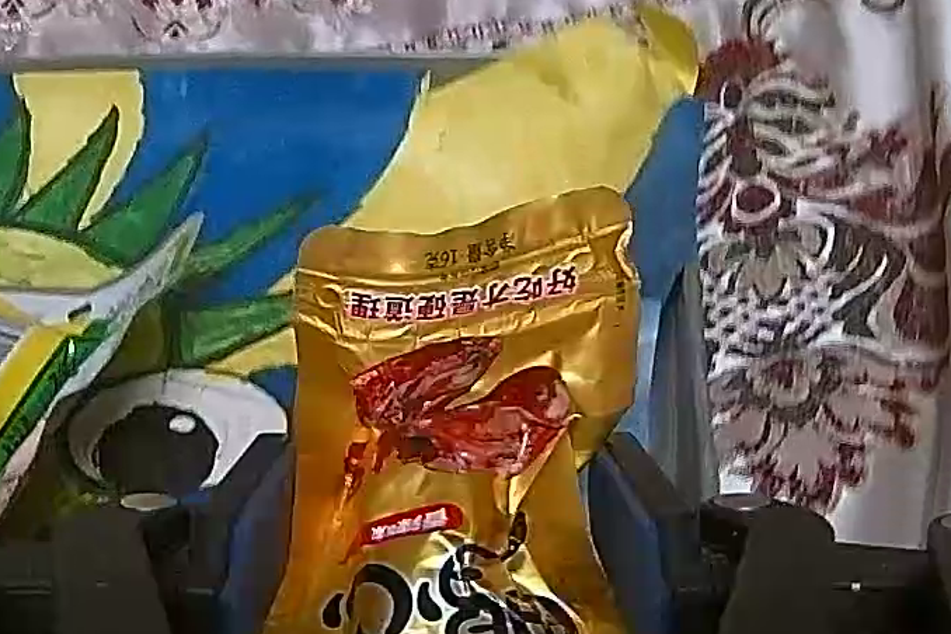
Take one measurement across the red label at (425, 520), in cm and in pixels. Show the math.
Physical size ≈ 1.3 cm
Edges: (361, 533), (461, 513)
Size in pixels = √((461 − 361)² + (533 − 513)²) = 102 px
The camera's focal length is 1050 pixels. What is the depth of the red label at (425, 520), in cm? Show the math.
Depth = focal length × physical size / size in pixels = 1050 × 1.3 / 102 = 13.4 cm
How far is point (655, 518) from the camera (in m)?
0.106
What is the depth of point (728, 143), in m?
0.314
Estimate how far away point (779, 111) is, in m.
0.324
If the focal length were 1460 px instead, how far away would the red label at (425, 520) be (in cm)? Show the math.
Depth = focal length × physical size / size in pixels = 1460 × 1.3 / 102 = 18.6 cm
